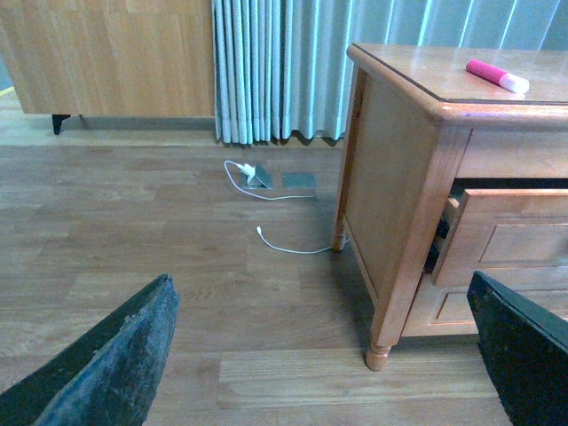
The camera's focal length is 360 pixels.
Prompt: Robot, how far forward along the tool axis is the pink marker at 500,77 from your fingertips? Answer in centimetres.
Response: 37.2 centimetres

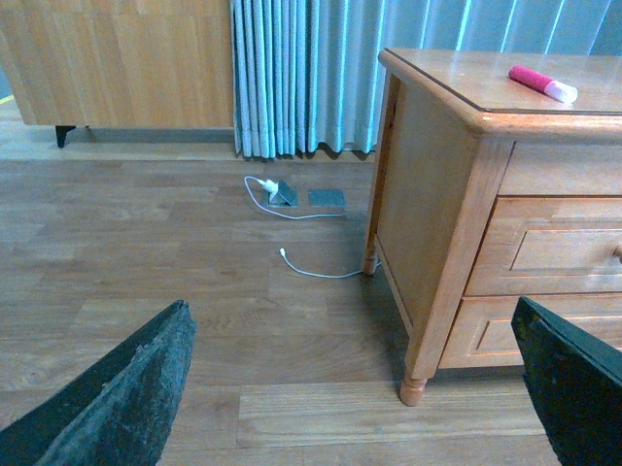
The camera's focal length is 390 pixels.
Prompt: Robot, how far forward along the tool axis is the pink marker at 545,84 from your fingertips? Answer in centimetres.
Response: 37.2 centimetres

